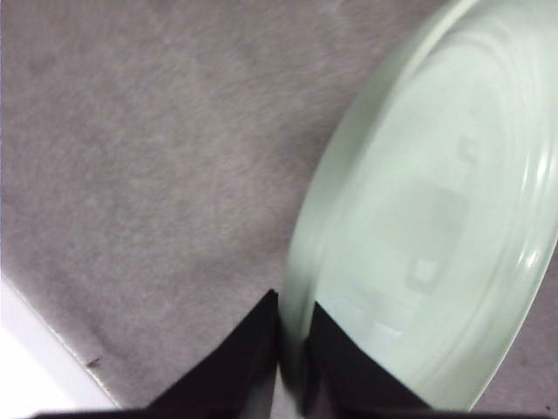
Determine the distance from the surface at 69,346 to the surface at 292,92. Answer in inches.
Estimated: 7.6 inches.

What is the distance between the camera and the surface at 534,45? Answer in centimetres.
It's 15.1 centimetres away.

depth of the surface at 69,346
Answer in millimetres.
That's 224 millimetres.

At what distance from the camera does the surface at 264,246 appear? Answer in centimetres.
The depth is 24.2 centimetres.

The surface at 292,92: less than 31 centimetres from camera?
Yes

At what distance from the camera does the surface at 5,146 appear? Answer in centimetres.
20.3 centimetres or so.

